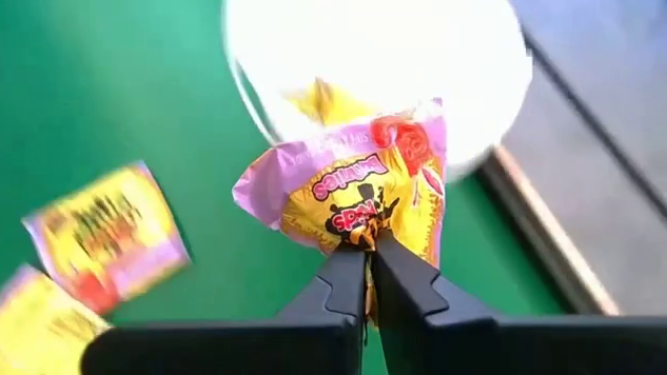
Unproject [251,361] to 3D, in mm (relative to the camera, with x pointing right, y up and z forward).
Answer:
(-9, -18, 35)

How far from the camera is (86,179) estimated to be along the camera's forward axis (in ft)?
0.76

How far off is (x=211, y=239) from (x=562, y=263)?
0.25 meters

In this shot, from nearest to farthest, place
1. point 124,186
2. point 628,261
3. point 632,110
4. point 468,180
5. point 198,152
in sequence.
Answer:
point 124,186, point 198,152, point 468,180, point 628,261, point 632,110

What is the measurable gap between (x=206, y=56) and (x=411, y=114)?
9.14 inches

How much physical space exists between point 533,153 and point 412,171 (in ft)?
4.94

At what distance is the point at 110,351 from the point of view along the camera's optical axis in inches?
1.39

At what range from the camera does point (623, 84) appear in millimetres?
1594

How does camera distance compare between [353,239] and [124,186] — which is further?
[124,186]

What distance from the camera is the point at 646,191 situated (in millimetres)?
1387

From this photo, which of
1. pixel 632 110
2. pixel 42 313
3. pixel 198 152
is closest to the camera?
pixel 42 313

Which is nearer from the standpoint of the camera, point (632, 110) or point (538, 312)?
point (538, 312)

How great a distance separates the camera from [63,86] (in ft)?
0.83

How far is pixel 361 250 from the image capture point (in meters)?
0.09

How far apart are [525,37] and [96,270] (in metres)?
1.93

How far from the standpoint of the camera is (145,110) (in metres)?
0.26

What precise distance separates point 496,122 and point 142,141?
0.762ft

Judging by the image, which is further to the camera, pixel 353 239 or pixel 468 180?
pixel 468 180

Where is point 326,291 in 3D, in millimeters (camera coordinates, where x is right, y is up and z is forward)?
(-1, -20, 66)

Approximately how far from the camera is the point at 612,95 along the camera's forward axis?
155.9 cm

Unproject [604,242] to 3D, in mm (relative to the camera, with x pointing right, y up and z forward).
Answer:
(1032, -211, 1274)

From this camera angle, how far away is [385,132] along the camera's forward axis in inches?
4.10

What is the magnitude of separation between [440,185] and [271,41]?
0.333ft
